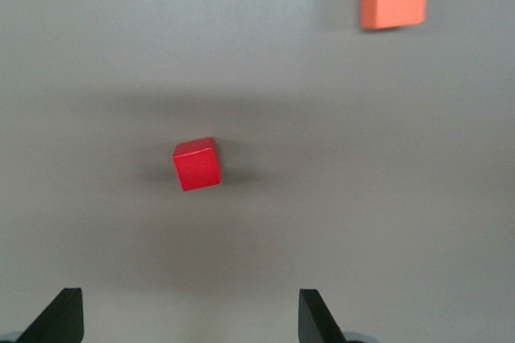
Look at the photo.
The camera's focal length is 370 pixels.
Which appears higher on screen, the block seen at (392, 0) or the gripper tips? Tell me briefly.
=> The block seen at (392, 0) is higher in the photo.
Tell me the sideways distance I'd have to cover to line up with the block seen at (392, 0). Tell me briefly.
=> That's 194 mm right.
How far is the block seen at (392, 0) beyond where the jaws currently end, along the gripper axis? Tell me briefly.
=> The block seen at (392, 0) is 234 mm ahead.
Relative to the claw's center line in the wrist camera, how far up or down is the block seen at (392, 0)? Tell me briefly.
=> You need 207 mm up.
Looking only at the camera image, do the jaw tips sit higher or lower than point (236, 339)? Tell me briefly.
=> The jaw tips are higher in the camera image.
